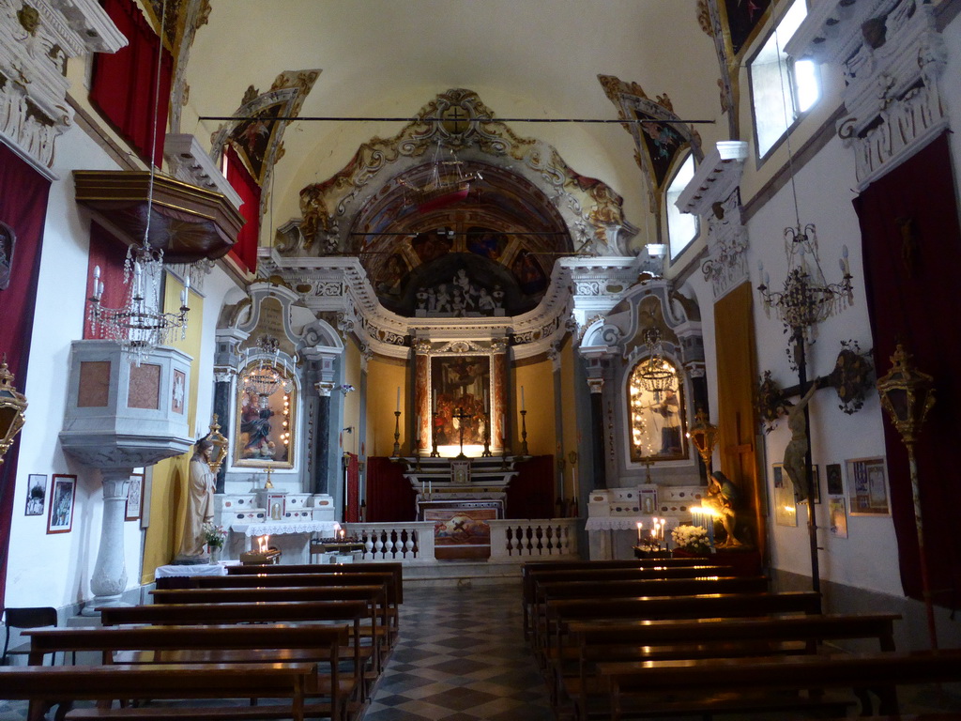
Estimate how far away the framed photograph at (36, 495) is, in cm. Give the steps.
Edge pixels: (38, 473), (34, 516)
Real size ≈ 38.2 cm
Size in pixels = √((38 - 34)² + (516 - 473)²) = 43 px
Focal length ≈ 740 px
Distance = focal length · real size / size in pixels = 740 · 38.2 / 43 = 657.4 cm
